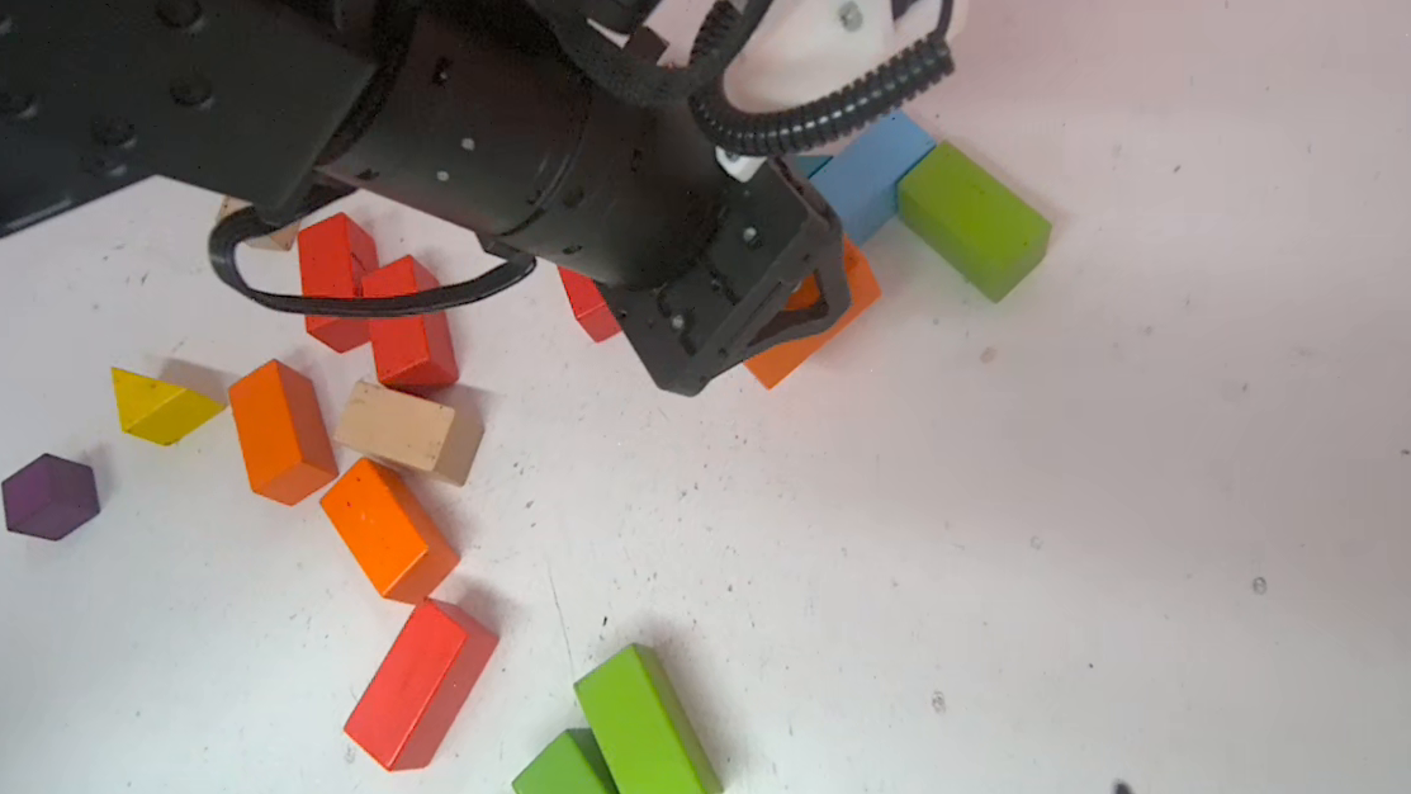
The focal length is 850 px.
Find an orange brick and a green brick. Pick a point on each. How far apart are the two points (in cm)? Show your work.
Orange brick: at (285, 444), depth ≈ 41.1 cm
Green brick: at (986, 232), depth ≈ 36.9 cm
Gap across the image ≈ 33.5 cm
Depth gap = 41.1 − 36.9 = 4.2 cm
Straight-line distance = √(gap across the image² + depth gap²) = √(33.5² + 4.2²) = 33.8 cm
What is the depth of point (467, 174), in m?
0.202
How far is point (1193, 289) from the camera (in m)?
0.373
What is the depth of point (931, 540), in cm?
35.9
